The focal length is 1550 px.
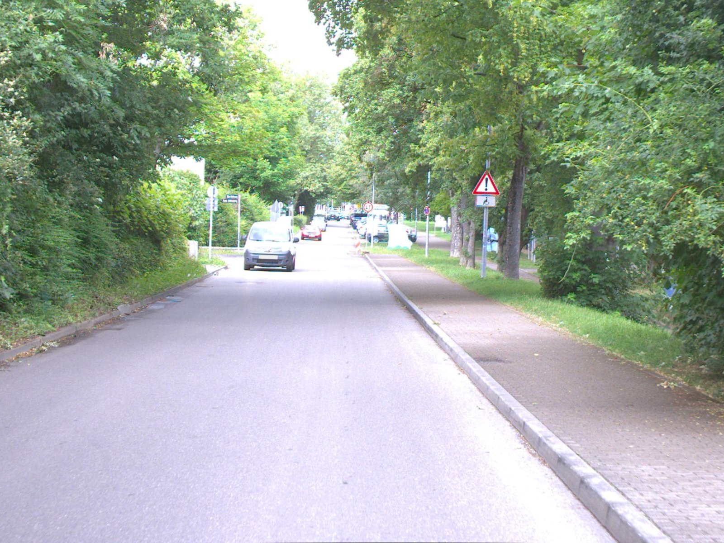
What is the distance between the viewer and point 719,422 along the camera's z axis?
12.6m

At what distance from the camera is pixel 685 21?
1593 cm

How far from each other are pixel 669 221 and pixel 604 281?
70.7 ft

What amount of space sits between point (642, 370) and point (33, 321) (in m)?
9.26

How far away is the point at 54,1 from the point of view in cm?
1948

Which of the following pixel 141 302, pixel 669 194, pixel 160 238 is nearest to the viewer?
pixel 669 194

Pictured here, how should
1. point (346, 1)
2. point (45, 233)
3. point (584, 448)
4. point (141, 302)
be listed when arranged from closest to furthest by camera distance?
point (584, 448) → point (45, 233) → point (141, 302) → point (346, 1)

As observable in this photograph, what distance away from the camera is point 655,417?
13062 millimetres

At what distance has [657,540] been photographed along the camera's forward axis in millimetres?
7525

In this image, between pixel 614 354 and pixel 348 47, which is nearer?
pixel 614 354

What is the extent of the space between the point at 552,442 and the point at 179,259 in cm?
3236

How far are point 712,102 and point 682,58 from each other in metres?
1.97

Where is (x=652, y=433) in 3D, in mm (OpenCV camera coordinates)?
(2255, 1249, 12006)

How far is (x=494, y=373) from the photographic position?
1702 cm

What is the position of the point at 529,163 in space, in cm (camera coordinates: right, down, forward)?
(460, -296, 4262)

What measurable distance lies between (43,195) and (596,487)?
12.6 m

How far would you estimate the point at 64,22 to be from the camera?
19.5 m

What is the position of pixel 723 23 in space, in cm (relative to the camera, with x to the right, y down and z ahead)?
(308, -209, 1315)

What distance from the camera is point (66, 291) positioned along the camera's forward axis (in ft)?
77.1

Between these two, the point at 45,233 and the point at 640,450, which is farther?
the point at 45,233

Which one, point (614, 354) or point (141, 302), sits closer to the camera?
point (614, 354)

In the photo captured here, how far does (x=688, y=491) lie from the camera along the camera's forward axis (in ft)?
29.9

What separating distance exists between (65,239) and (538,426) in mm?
12698
